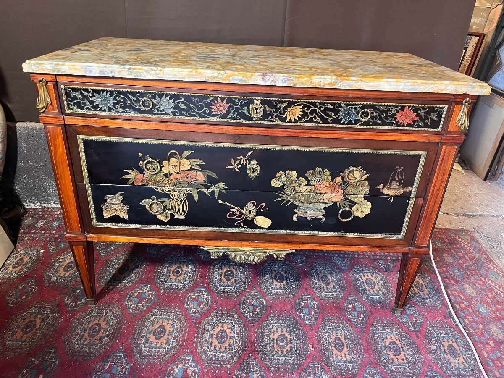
Seen from the camera, the marble top lies at a depth of 4.3 feet.
Seen from the camera, the lower drawer at [248, 211] lies at a depth of 4.8 feet.
The camera sees the spot at [87, 194] at a depth of 4.7 feet.
